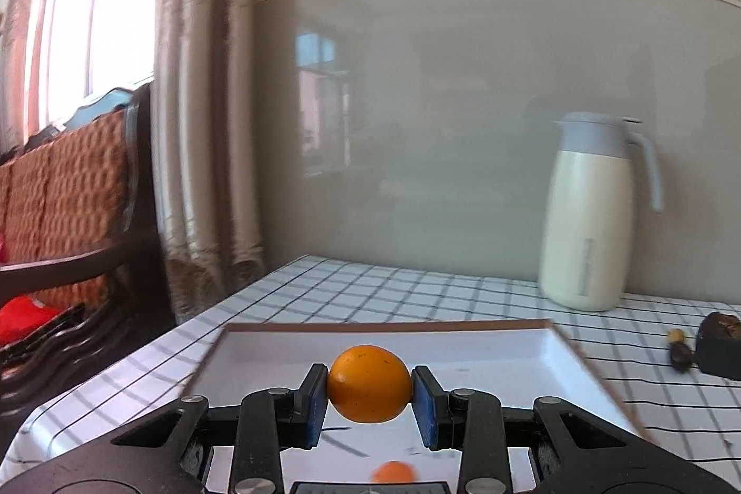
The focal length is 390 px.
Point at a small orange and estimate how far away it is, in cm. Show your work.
Pixel: (369, 383)
Opposite edges: (369, 345), (369, 422)
Size in pixels = 422 - 345 = 77 px
Physical size ~ 2.8 cm
Depth = focal length * physical size / size in pixels = 390 * 2.8 / 77 = 14.2 cm
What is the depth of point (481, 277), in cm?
65.9
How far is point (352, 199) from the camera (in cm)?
70.5
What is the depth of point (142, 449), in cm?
6.5
